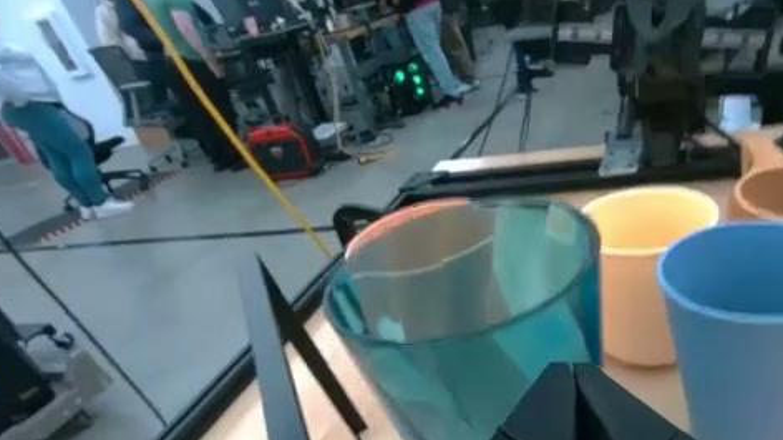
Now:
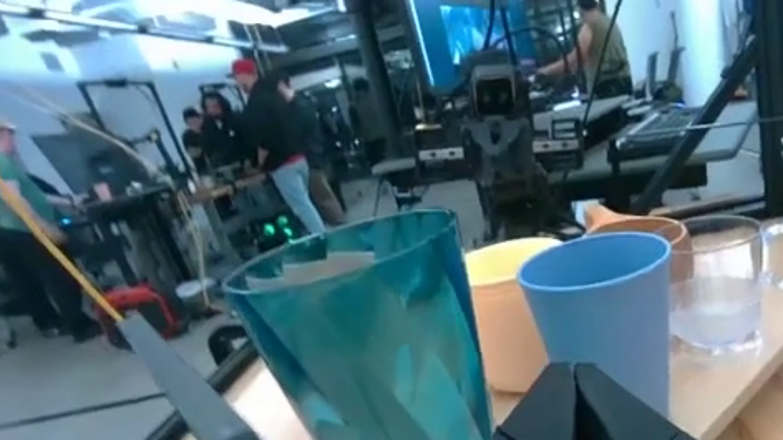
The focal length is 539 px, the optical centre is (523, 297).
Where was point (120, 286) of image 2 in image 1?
[267, 122]
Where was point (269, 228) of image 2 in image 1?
[399, 74]
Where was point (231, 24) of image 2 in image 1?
out of view
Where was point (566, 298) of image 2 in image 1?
[719, 326]
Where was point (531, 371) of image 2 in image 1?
[654, 348]
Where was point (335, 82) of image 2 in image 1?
out of view
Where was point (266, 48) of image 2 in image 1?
out of view
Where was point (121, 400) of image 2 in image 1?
[268, 230]
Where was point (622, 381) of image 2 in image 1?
[765, 416]
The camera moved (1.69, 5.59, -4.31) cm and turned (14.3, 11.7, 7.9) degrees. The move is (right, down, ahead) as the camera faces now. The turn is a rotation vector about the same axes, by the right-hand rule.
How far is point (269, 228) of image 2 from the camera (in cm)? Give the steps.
In image 1: (399, 74)
Lens distortion: small
With the camera's turn undone = (399, 74) rotated by (-14.3, -11.7, -7.9) degrees = (267, 236)
Disparity in y = 236 − 228 = 8 px, too small to triangulate
Depth by eye ≈ 444.4 cm
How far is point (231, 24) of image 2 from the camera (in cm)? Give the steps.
In image 1: out of view, so can't triangulate
Depth by eye ≈ 421.8 cm
